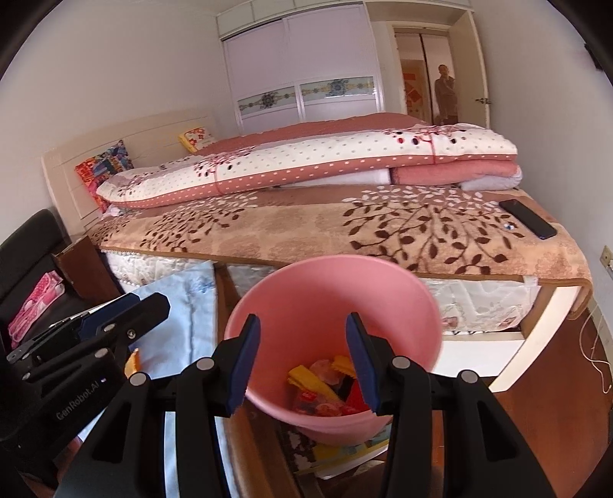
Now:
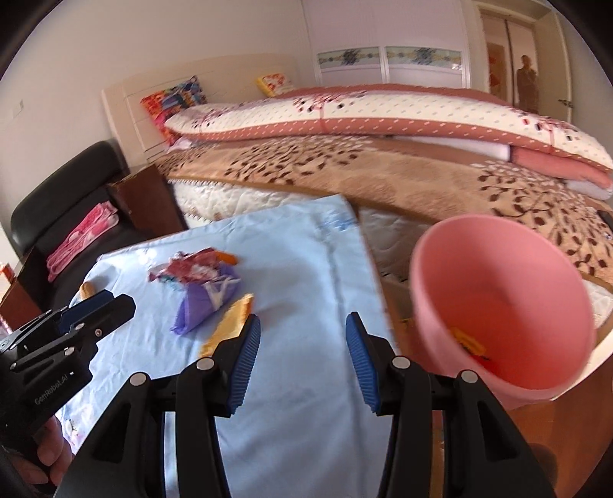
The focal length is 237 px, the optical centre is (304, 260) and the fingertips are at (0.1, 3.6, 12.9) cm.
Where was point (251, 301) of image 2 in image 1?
[138, 354]
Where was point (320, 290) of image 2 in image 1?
[182, 342]
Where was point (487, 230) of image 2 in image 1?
[325, 269]
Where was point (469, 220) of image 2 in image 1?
[304, 265]
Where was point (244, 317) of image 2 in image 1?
[135, 365]
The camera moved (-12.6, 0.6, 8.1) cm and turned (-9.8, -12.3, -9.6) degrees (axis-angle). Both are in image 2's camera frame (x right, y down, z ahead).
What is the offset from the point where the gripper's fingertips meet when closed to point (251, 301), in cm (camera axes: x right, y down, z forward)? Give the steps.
Match in image 1: (138, 354)
Lens distortion: too large to triangulate
Estimated depth ≈ 21.1 cm
Right of the camera ≈ -4.9 cm
Down from the camera ≈ 3.8 cm
From the fingertips = (right, down, depth) - fingertips = (-4.9, 3.8, 21.1) - (0.1, 3.6, 12.9) = (-5.0, 0.2, 8.2) cm
Between the fingers? no
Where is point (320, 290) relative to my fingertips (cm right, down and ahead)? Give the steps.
Match in image 1: (182, 342)
Lens distortion: too large to triangulate
Estimated depth ≈ 23.0 cm
Right of the camera = (x - centre x) · depth / focal length = (320 - 304) · 23.0 / 237 = 1.6 cm
Down from the camera = (y - centre y) · depth / focal length = (290 - 260) · 23.0 / 237 = 2.9 cm
From the fingertips = (right, down, depth) - fingertips = (1.6, 2.9, 23.0) - (0.1, 3.6, 12.9) = (1.5, -0.7, 10.1) cm
Between the fingers? no
